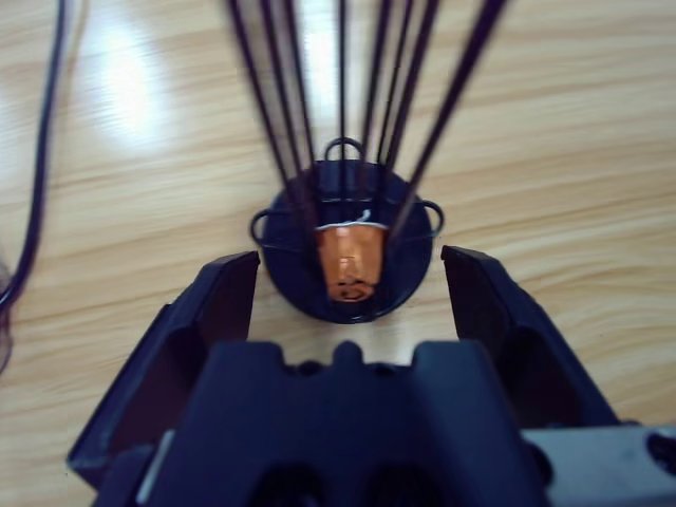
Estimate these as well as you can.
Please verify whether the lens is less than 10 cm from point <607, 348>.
No.
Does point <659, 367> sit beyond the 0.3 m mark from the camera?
No.
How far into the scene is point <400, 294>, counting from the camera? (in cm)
I'd estimate 18.8 cm.
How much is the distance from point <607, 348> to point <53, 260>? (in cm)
Just about 36.0 cm.
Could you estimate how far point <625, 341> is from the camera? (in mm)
Maybe 197 mm.
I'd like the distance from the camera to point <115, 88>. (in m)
That's 0.233 m.
